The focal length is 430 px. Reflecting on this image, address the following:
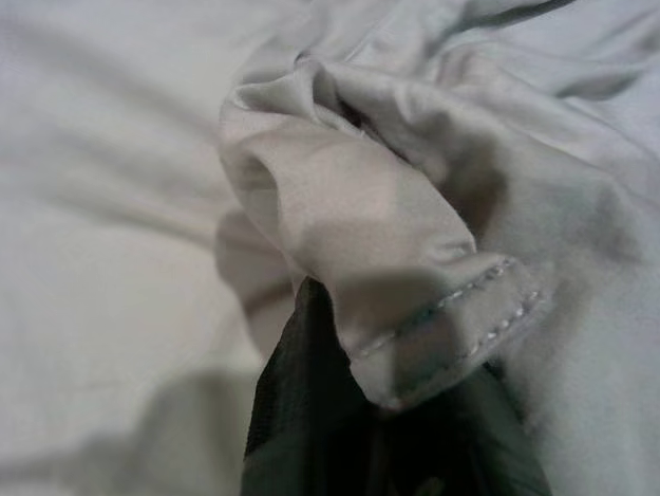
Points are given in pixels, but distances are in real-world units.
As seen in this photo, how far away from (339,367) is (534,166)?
0.178ft

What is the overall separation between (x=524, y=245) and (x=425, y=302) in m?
0.030

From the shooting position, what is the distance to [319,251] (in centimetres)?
6.8

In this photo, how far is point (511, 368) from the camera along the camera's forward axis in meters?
0.064

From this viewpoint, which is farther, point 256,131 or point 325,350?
point 256,131

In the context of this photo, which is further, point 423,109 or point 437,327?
point 423,109

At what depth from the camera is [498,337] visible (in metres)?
0.062

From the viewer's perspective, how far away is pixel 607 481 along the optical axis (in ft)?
0.204

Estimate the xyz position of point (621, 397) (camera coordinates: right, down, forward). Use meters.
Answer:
(0.047, 0.024, 0.068)

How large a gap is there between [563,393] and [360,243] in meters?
0.039

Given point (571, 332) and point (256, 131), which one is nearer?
point (571, 332)

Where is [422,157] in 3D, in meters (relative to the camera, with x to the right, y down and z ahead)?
(0.020, -0.020, 0.093)

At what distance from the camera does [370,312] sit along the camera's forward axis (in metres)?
0.063

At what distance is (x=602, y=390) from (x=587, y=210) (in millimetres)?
33

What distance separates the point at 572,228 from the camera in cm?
7.9

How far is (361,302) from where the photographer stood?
0.207 ft

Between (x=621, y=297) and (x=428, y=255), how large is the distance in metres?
0.039

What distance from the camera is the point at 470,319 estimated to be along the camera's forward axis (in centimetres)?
6.1

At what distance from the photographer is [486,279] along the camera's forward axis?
0.209ft

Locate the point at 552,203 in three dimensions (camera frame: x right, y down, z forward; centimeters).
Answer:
(4.2, -0.8, 7.9)

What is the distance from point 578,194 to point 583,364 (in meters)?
0.032
